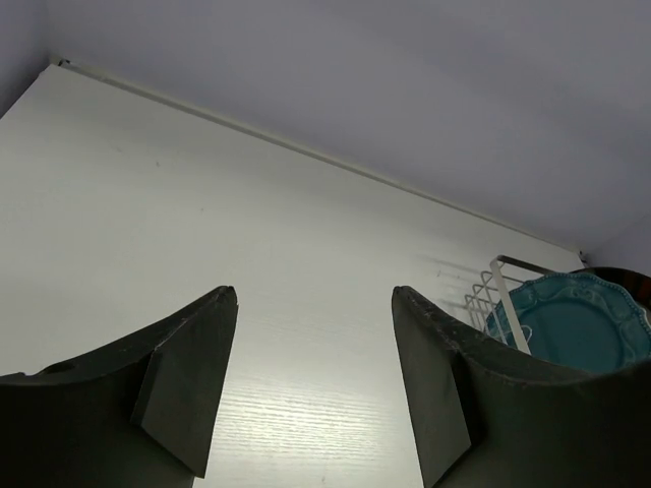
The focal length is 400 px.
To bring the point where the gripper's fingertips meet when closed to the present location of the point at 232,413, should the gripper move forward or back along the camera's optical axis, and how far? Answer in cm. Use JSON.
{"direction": "forward", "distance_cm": 23.9}

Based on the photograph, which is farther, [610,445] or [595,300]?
[595,300]

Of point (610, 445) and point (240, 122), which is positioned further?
point (240, 122)

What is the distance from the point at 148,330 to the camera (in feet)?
0.33

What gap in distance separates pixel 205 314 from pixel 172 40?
62.5 cm

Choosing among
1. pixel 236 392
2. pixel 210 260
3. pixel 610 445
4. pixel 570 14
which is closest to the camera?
pixel 610 445

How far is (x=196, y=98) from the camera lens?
67.4cm

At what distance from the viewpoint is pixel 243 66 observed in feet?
2.08

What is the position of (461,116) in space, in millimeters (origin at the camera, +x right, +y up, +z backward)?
(238, 239, -711)

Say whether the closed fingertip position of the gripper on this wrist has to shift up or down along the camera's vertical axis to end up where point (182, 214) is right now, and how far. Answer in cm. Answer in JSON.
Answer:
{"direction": "up", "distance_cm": 6.2}

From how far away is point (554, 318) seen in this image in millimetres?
520

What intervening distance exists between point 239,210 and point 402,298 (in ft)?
1.49

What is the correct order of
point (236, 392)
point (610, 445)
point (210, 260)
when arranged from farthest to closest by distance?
point (210, 260) → point (236, 392) → point (610, 445)

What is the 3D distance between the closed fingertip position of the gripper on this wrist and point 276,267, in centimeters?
37.7

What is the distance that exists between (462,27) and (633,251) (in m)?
0.67

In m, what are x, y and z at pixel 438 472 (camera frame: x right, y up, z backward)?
(0.026, -0.052, -0.092)

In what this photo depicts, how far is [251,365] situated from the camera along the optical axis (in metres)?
0.43

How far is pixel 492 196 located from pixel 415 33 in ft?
1.33

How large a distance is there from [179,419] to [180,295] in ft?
1.20

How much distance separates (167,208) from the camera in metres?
0.50

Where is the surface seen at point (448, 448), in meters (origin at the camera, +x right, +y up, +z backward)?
(0.026, -0.043, -0.085)

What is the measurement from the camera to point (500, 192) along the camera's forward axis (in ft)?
2.79

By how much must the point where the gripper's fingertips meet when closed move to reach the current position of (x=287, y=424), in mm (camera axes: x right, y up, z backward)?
(-36, -162, -255)

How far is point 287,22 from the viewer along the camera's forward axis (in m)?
0.59

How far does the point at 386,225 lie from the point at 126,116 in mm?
436

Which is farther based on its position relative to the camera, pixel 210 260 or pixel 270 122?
pixel 270 122

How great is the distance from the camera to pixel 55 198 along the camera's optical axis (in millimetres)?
444
